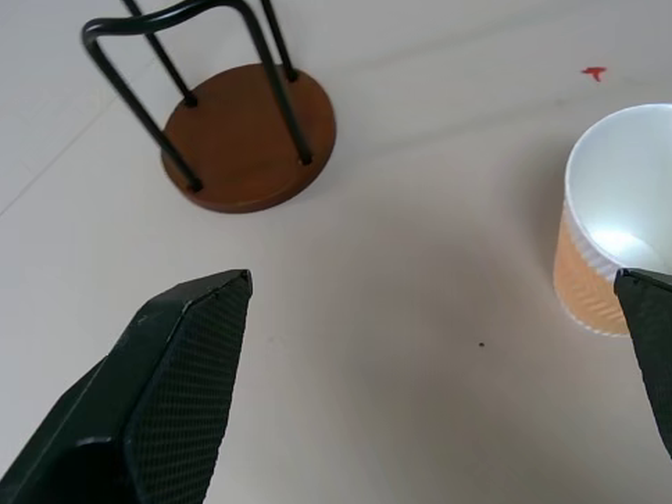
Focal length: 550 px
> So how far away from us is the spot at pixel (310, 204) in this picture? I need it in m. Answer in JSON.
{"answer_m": 0.316}
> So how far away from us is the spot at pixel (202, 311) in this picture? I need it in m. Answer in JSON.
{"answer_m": 0.081}
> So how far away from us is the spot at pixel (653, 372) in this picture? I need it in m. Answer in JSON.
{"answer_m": 0.086}
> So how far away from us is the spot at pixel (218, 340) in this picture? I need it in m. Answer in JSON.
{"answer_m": 0.087}
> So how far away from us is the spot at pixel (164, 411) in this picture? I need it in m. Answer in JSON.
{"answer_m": 0.067}
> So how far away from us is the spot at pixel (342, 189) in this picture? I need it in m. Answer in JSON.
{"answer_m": 0.315}
